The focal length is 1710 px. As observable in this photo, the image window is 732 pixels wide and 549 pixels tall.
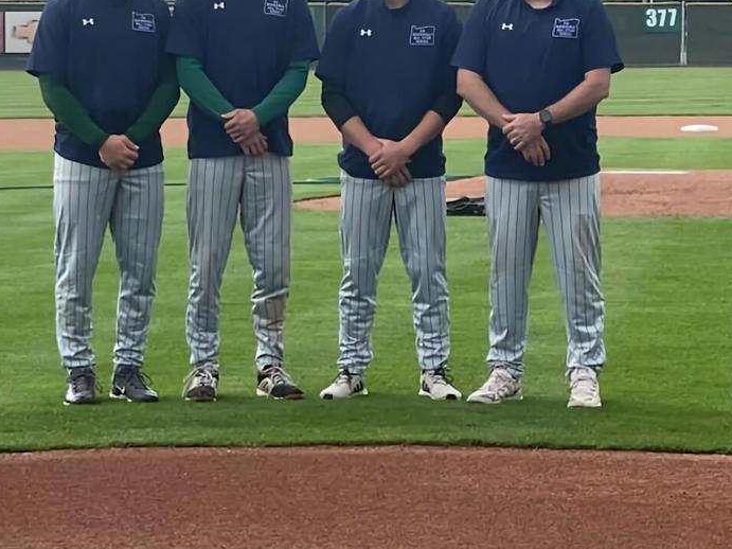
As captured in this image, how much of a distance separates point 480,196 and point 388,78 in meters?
7.79

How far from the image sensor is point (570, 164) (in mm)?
6940

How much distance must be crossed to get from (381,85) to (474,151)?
1474 centimetres

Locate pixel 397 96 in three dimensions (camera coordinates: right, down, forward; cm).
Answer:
(13, -73, 699)

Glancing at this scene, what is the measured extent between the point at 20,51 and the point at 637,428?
45.8 m

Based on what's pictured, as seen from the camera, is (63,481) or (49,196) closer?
(63,481)

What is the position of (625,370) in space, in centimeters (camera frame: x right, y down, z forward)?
(118, 44, 785)

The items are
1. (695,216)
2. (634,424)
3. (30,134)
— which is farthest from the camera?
(30,134)

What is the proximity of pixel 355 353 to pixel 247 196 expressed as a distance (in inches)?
31.3

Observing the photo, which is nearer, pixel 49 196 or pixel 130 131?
pixel 130 131

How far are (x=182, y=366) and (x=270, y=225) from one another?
1238 millimetres

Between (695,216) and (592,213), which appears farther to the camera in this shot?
(695,216)

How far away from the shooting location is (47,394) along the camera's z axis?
7238mm

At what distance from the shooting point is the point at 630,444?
632 cm

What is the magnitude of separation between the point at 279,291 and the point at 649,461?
1.83 metres

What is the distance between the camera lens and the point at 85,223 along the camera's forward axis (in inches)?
274

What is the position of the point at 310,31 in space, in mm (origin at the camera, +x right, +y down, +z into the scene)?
(-226, -998, 6994)

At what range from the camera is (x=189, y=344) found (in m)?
7.59

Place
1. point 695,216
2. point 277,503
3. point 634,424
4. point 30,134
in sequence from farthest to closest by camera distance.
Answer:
point 30,134 > point 695,216 > point 634,424 > point 277,503

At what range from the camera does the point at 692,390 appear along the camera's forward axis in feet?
24.1

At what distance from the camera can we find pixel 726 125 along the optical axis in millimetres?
26248

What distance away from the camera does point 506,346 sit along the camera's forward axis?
23.3 feet

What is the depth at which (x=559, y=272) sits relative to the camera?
7.04 meters
